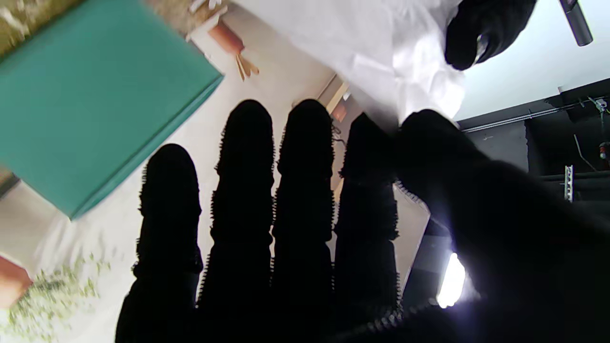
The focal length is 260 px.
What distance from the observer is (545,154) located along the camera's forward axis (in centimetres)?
275.5

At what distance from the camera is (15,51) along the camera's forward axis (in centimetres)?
24.2

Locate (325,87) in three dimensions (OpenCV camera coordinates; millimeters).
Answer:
(103, -291, 913)

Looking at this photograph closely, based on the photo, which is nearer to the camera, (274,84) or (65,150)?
(65,150)

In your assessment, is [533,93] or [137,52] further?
[533,93]

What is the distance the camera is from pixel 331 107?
0.912 metres

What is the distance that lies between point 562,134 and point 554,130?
0.261ft

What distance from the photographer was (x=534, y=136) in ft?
9.093

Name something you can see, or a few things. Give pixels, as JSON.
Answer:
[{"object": "glove", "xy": [391, 52]}]

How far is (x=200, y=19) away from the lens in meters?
0.580

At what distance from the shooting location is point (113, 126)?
270 mm

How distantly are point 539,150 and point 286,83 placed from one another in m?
3.305

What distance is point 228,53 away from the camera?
0.778m

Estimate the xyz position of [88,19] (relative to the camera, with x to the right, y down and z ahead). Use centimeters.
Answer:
(-21.9, -16.0, 27.1)

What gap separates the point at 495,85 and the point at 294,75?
2712 millimetres

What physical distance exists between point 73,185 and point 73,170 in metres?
0.015

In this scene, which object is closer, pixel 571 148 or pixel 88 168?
pixel 88 168

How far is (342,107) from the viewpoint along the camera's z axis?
0.943 meters
